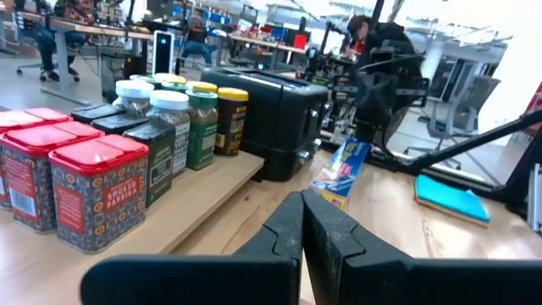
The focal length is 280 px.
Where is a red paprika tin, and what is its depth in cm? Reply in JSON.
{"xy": [98, 166], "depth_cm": 20.5}
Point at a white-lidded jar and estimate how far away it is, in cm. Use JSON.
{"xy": [168, 111], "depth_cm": 32.4}
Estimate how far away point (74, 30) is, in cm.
293.5
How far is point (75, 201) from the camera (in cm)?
21.1
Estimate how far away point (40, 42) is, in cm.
322.6
